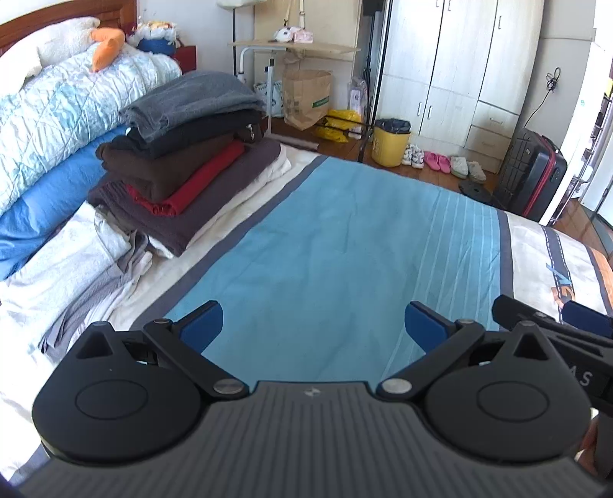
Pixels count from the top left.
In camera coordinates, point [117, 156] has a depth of 37 cm.
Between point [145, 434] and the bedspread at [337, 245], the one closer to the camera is point [145, 434].
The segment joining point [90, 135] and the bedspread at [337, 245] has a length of 57 cm.
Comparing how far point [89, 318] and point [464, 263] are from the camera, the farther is point [464, 263].
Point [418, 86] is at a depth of 154 cm.
